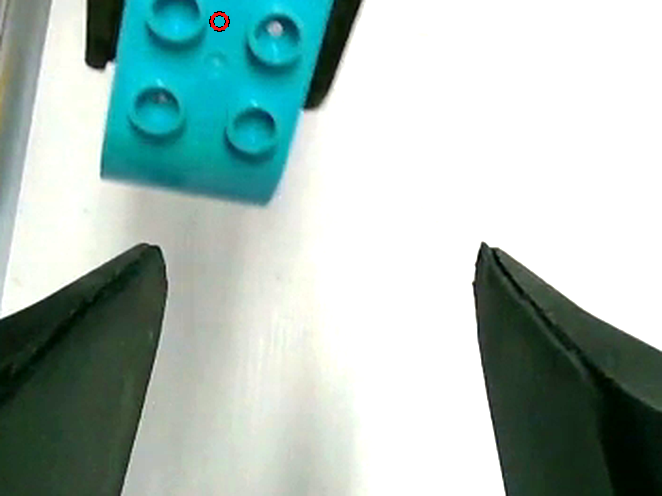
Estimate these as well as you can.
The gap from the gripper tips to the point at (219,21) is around 5.4 cm.
